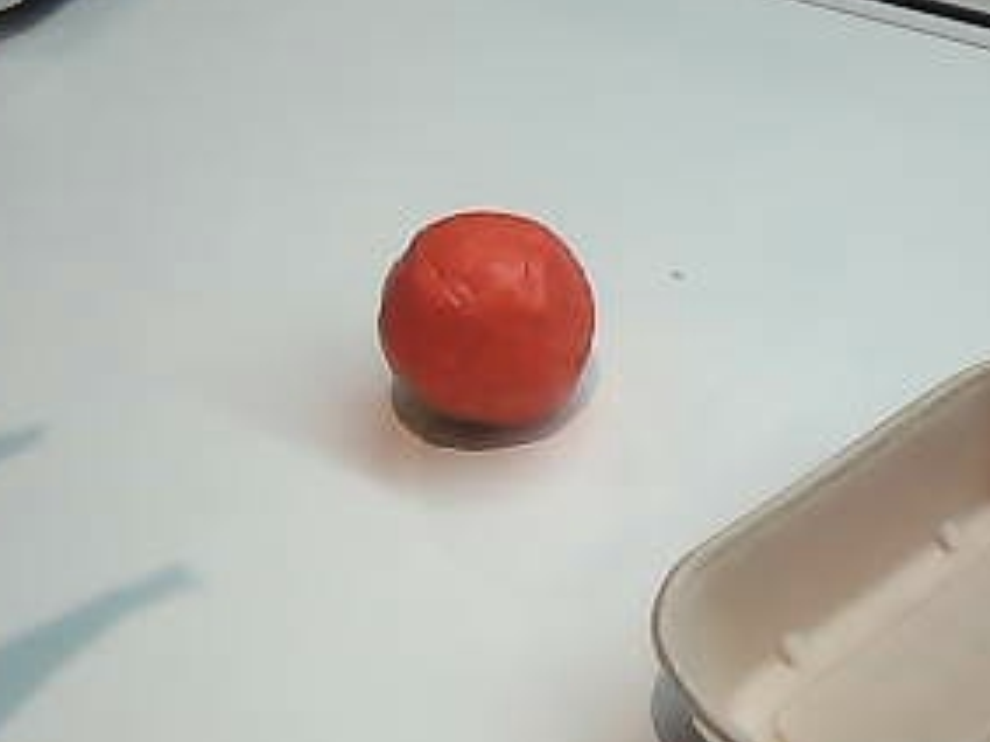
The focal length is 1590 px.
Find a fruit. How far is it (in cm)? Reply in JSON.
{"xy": [484, 306], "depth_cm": 52.5}
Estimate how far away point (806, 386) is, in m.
0.576
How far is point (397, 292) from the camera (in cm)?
54.0
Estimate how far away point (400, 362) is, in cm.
55.0
